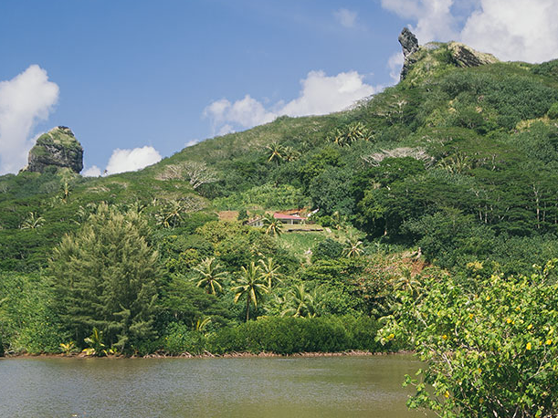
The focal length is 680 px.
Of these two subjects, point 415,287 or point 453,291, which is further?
point 415,287

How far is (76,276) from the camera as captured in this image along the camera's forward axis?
5556cm

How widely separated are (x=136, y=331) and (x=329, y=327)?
15556 millimetres

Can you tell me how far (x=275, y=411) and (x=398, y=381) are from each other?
40.8ft

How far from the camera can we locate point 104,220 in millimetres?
60726

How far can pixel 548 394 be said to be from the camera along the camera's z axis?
606 inches

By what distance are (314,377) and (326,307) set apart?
24.6 meters

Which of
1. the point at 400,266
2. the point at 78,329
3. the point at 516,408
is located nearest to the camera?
the point at 516,408

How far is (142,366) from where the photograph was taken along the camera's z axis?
152ft

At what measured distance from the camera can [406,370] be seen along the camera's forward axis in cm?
4401

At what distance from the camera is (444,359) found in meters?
16.0

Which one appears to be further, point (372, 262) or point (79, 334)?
point (372, 262)

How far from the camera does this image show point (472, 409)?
607 inches

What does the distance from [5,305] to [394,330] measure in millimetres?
51913

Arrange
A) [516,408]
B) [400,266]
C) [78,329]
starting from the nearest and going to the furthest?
[516,408] → [78,329] → [400,266]

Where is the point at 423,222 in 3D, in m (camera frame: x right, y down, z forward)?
(16.74, 1.56, 78.26)

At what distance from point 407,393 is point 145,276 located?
103ft

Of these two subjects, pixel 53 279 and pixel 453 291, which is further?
pixel 53 279

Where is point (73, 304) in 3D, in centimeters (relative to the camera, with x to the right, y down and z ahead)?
(-1632, 763, 5498)

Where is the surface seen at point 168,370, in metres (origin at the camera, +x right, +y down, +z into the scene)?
(-6.95, 10.19, 43.15)

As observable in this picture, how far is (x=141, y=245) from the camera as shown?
58367 millimetres

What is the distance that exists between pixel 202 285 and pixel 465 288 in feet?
80.7

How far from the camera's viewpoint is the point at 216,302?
60.4 m
